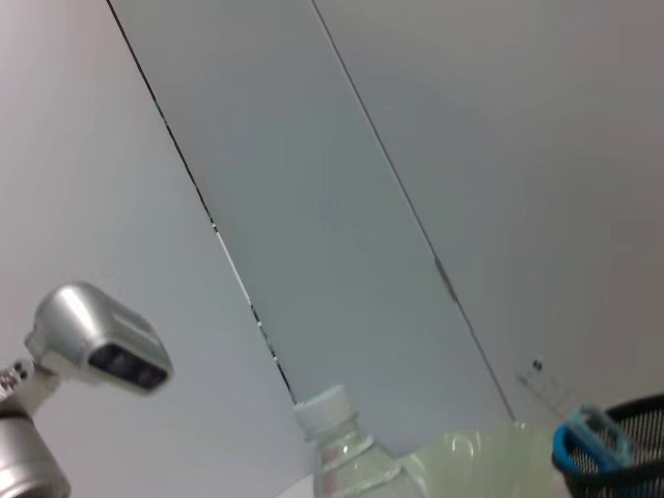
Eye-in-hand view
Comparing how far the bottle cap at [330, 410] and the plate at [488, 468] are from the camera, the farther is the plate.
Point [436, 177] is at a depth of 59.7 cm.
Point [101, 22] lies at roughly 93.9 cm from the camera.
